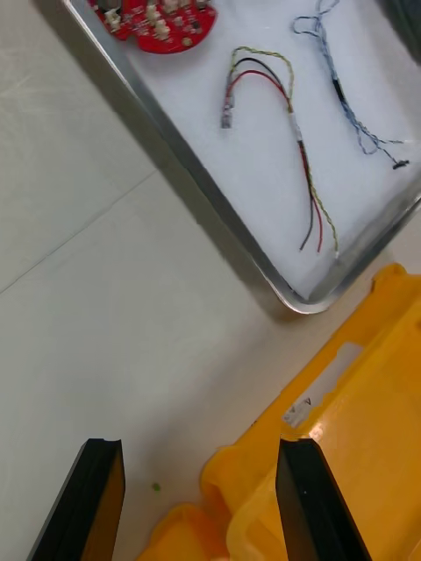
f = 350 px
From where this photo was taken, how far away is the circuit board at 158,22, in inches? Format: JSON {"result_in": 9.4}
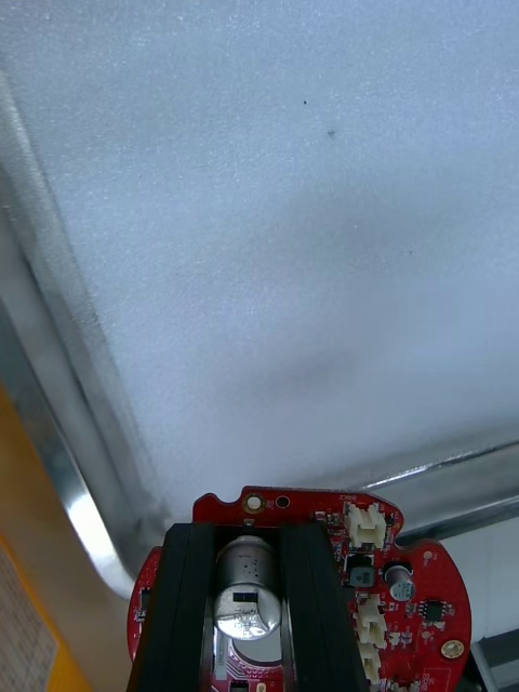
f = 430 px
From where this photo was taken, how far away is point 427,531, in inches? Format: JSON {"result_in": 7.2}
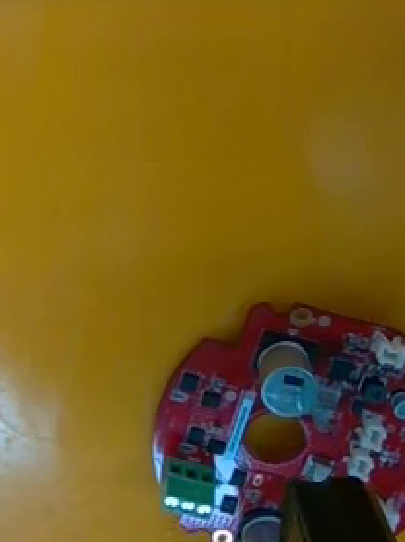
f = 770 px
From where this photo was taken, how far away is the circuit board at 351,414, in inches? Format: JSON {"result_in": 9.7}
